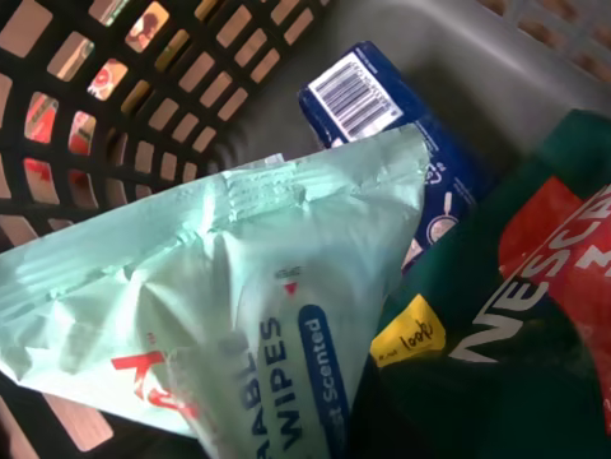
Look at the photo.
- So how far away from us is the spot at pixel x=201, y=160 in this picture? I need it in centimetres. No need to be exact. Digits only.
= 29
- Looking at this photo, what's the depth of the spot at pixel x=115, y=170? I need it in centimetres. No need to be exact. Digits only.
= 24
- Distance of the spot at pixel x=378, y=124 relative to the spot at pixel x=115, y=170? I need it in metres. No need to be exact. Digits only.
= 0.15
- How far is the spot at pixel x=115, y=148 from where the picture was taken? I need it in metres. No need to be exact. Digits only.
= 0.23
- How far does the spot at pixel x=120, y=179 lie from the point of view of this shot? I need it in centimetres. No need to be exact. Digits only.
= 24
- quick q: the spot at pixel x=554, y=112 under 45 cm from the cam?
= Yes
